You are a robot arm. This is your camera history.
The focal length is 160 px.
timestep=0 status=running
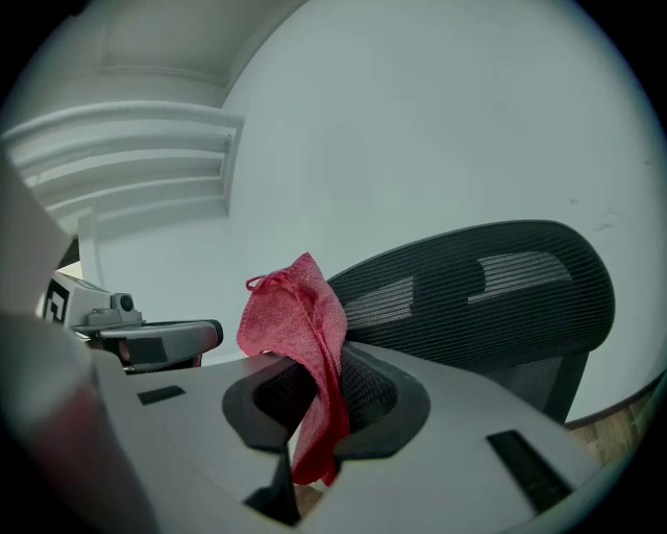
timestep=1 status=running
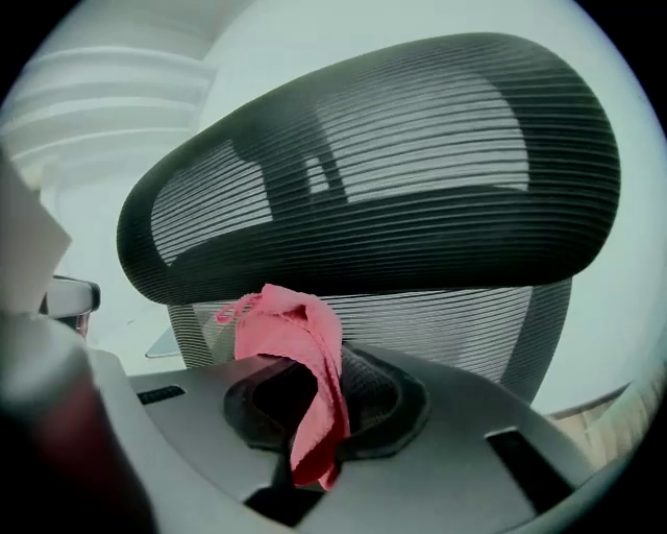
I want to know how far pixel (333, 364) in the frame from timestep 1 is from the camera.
95 mm.
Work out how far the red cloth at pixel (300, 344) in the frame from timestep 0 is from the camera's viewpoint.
93 mm.
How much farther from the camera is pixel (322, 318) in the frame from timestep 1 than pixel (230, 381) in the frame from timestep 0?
53 mm.
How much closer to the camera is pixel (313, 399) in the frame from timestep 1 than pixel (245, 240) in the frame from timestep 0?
836 mm.
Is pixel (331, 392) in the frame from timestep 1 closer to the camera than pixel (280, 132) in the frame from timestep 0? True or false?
True.
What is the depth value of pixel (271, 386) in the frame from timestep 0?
57 mm.
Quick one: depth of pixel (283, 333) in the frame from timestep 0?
98 mm.
